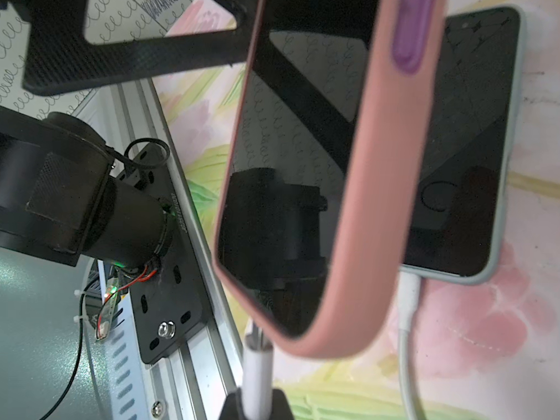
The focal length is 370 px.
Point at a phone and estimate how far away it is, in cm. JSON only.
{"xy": [457, 211], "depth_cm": 19.3}
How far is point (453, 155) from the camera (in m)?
0.20
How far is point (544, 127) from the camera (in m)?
0.19
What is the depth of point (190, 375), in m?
0.27
